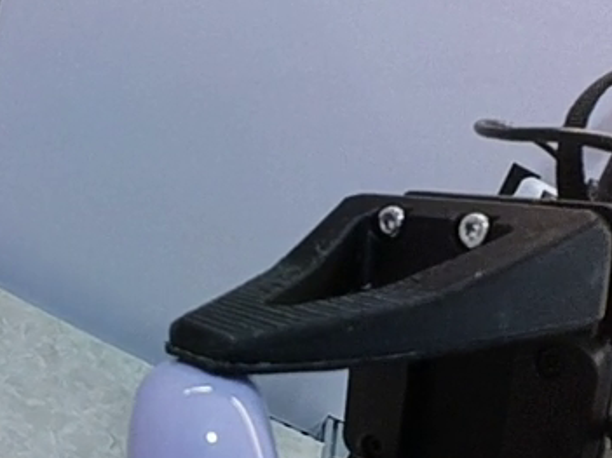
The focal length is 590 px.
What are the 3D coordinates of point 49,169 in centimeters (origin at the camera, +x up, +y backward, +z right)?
(9.3, -83.9, -38.6)

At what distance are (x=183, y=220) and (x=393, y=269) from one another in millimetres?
731

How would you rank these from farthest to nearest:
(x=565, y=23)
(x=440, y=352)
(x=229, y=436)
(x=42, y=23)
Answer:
(x=42, y=23)
(x=565, y=23)
(x=440, y=352)
(x=229, y=436)

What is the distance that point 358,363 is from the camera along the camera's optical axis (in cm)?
8.5

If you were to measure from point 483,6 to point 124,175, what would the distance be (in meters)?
0.556

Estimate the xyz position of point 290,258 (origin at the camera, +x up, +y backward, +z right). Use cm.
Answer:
(-0.6, -11.6, -0.3)

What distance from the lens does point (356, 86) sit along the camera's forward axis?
77.5cm

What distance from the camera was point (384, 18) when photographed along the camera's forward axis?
0.753 metres

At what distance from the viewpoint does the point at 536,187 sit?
1.448 feet

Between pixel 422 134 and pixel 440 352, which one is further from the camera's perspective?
pixel 422 134

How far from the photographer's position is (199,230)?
83.6 cm

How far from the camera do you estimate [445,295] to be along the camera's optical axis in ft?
0.295

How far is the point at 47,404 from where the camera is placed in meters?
0.636

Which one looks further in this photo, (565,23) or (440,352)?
(565,23)

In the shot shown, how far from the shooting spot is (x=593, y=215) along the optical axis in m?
0.106

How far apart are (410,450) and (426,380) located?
0.019 meters

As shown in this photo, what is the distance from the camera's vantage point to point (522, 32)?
0.738 meters

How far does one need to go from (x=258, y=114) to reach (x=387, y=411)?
0.683 meters

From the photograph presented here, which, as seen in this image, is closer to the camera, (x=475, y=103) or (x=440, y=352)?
(x=440, y=352)

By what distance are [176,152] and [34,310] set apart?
318 mm

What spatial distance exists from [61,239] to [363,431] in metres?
0.808

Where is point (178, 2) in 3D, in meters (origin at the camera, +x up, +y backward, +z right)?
(0.316, -0.771, -0.168)

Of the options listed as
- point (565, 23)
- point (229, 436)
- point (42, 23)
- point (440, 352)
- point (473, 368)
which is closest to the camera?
point (229, 436)
